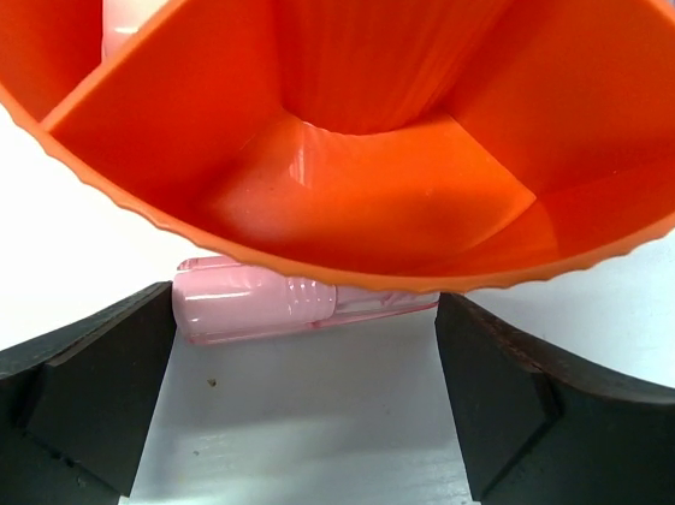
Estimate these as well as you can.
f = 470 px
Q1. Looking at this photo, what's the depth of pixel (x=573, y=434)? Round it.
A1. 0.07 meters

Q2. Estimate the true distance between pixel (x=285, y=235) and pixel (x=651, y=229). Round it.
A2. 0.08 meters

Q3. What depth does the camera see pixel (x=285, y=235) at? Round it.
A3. 0.12 meters

